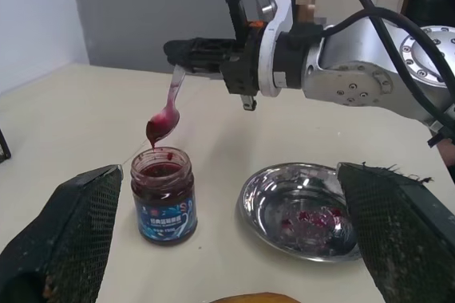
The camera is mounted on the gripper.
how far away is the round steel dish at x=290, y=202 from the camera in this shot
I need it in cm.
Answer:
About 32.2cm from the camera.
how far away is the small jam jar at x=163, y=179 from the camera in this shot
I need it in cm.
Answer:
About 25.6cm from the camera.
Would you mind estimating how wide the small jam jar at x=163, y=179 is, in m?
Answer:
It measures about 0.050m.
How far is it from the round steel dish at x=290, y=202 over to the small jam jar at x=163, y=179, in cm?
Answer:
approx 14.3cm
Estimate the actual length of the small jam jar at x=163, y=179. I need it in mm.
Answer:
It comes to about 87mm.
